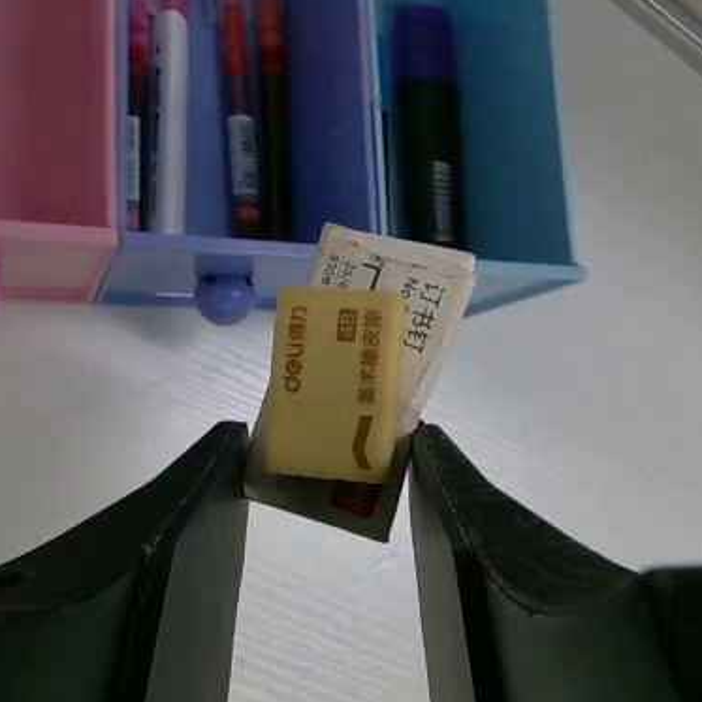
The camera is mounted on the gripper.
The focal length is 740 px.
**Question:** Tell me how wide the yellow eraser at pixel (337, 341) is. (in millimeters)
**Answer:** Around 22 millimeters

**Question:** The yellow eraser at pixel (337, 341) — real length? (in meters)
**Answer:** Around 0.032 meters

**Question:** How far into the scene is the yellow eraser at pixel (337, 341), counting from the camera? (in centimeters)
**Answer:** Around 12.8 centimeters

